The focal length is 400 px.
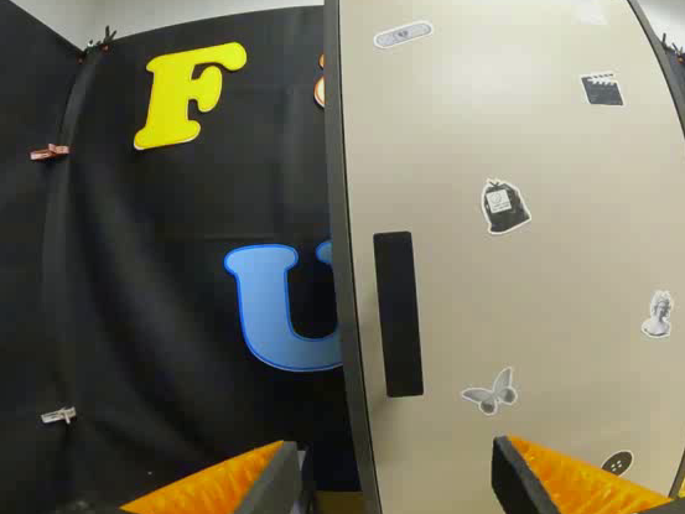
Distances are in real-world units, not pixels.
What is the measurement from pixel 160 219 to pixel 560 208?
798mm

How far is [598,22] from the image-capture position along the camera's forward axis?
11.83 inches

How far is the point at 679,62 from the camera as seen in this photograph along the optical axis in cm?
73.5

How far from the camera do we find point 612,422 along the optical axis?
290mm

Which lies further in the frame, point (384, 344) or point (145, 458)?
point (145, 458)

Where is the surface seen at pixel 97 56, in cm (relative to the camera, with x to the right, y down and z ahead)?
(-74.8, -66.0, 86.0)

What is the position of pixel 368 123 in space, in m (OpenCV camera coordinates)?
(0.021, -0.137, 0.339)

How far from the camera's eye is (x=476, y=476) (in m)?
0.312

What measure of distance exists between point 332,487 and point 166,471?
430 millimetres

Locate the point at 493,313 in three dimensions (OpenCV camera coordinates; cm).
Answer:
(12.8, 5.6, 31.6)

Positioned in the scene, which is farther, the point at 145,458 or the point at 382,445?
the point at 145,458

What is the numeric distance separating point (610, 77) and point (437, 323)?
1.105 feet

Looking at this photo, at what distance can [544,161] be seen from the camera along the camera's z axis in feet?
1.026

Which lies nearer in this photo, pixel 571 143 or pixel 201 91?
pixel 571 143

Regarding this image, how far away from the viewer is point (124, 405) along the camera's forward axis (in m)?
0.807

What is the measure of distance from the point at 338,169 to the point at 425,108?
0.102m

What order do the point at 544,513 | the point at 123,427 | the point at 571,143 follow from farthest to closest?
1. the point at 123,427
2. the point at 571,143
3. the point at 544,513

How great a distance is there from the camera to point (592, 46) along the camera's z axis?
0.995 feet

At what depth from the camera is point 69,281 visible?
2.636 ft

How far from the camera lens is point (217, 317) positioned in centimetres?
80.8

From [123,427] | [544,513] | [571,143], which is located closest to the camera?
[544,513]

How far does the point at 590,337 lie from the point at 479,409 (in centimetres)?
12.5

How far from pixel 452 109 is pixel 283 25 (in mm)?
782
